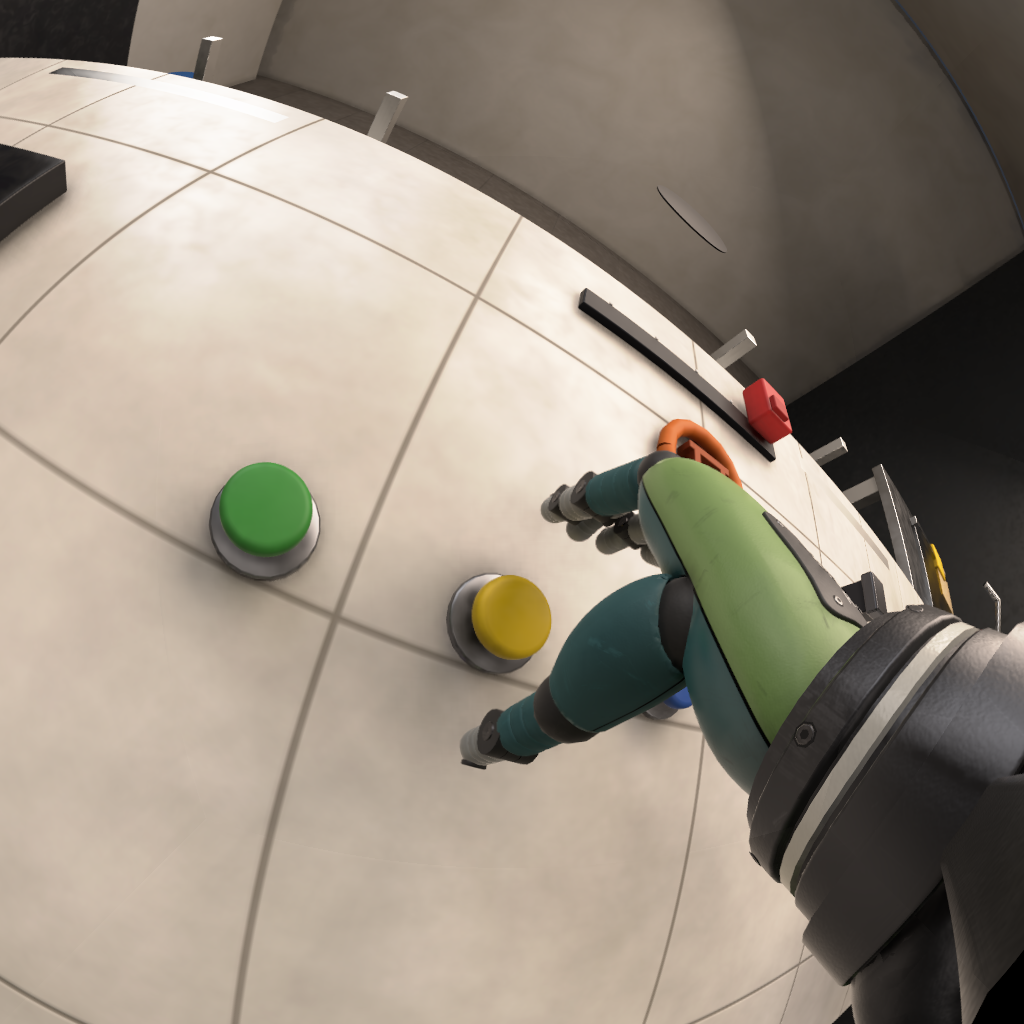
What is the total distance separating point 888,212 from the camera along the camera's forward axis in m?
1.725

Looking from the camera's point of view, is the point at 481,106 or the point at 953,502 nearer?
the point at 953,502

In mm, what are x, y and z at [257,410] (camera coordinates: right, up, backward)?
(-126, 50, -197)

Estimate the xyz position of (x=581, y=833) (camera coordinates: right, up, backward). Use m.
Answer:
(0.037, -0.171, -0.197)

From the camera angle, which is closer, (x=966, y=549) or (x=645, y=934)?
(x=645, y=934)

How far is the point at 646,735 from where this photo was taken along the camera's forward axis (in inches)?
9.55

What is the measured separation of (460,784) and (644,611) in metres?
0.144

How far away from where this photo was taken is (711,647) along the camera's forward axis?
78mm

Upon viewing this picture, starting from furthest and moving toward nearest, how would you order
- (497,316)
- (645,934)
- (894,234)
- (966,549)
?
(894,234)
(966,549)
(497,316)
(645,934)

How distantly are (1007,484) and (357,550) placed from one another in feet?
9.800

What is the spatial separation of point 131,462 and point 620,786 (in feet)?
0.988

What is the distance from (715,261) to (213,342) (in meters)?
3.195

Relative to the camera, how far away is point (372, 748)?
16.8cm

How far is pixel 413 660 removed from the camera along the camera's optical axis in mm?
194

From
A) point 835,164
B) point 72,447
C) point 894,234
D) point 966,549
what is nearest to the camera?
point 72,447

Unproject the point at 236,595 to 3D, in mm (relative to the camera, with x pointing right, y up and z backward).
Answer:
(-115, -35, -163)

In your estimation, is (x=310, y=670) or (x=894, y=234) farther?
(x=894, y=234)

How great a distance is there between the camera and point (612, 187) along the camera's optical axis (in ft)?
7.433

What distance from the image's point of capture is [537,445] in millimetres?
285

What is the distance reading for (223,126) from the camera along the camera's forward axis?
25.1cm

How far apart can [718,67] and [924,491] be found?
2.694 m

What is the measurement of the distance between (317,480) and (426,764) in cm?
14.0

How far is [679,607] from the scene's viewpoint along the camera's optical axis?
0.298 feet
